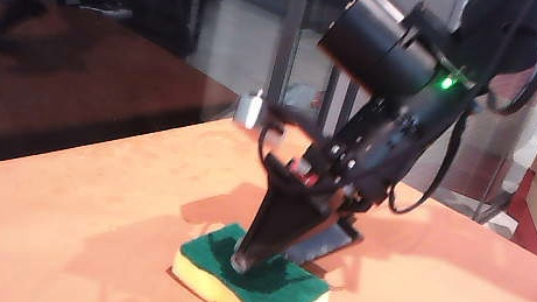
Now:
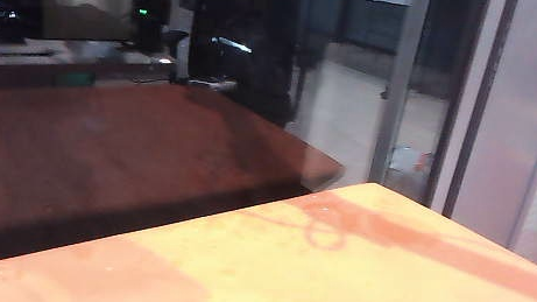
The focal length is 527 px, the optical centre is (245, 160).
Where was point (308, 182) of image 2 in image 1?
[206, 112]
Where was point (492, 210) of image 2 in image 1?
hidden
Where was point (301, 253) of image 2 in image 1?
[193, 180]
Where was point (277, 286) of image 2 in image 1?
[168, 210]
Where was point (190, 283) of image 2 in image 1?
[76, 209]
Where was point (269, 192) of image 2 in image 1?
[165, 125]
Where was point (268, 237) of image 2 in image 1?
[160, 165]
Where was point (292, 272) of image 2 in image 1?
[184, 197]
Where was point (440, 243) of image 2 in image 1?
hidden
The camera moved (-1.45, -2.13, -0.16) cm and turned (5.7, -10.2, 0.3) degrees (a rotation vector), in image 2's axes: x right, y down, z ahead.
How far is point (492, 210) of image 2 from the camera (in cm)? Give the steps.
Same point in image 1: hidden, so can't triangulate
Depth ≈ 103.5 cm
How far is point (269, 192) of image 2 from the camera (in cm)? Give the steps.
Same point in image 1: (165, 125)
Lens distortion: small
With the camera's turn undone = (165, 125) rotated by (-5.7, 10.2, -0.3) degrees = (260, 178)
Shift in y = 178 − 192 = -14 px
Pixels from centre = 178 − 160 = 18 px
Depth = (focal length × move down − pixels from centre × move ahead) ÷ shift = (527 × (-2.13) − 18 × (-0.16)) ÷ (-14) = (-1122.51 − (-2.88)) ÷ (-14) = -1119.63 ÷ (-14) = 80.0 cm
